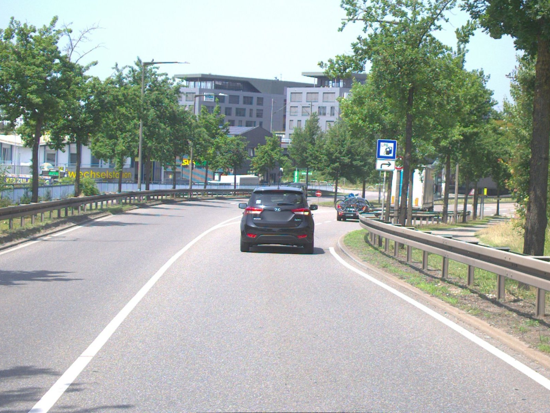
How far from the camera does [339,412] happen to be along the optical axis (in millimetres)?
7974

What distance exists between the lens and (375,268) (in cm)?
2269

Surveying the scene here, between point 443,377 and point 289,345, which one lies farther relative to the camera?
point 289,345

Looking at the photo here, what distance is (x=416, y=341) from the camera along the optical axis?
470 inches

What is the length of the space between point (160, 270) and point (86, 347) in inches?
381

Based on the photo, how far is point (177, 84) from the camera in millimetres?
78188

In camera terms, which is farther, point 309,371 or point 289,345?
point 289,345

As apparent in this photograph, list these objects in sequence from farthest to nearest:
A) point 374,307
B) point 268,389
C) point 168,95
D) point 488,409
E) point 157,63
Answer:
point 168,95 → point 157,63 → point 374,307 → point 268,389 → point 488,409

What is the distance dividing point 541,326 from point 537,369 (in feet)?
8.89

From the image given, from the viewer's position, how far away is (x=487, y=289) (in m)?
17.0

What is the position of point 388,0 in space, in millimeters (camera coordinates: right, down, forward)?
(2687, -4812, 27698)

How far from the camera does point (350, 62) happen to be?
1089 inches

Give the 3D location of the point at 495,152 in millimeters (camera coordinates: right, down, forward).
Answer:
(14165, -3439, 75640)

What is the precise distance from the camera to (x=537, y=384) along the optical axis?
9.31 metres

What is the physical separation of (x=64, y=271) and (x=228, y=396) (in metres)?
11.8

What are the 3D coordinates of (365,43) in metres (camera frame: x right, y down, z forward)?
(2.23, -3.98, 28.95)

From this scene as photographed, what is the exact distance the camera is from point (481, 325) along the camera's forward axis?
525 inches

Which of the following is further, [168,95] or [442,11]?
[168,95]

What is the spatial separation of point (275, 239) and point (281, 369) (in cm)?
1718

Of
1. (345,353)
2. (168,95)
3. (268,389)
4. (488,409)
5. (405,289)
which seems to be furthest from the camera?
(168,95)

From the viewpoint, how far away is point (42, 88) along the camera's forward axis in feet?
125

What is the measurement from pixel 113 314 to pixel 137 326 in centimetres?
116

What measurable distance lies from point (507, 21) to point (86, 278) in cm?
782
